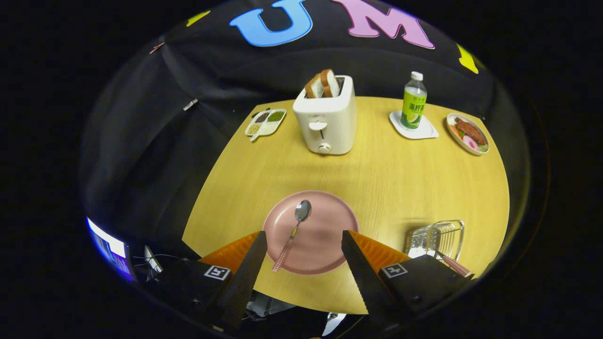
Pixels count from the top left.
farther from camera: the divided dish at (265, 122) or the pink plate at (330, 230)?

Farther: the divided dish

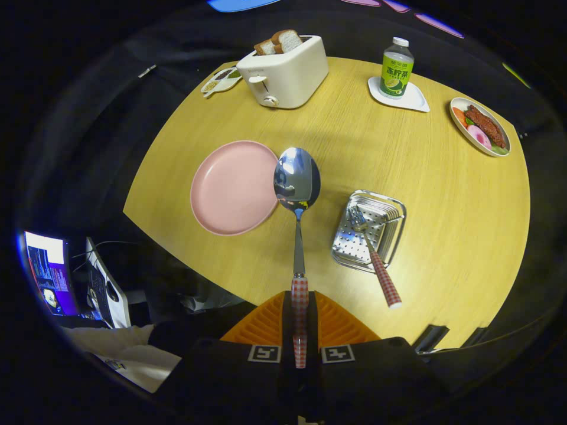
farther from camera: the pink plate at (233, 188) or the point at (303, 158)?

Farther: the pink plate at (233, 188)

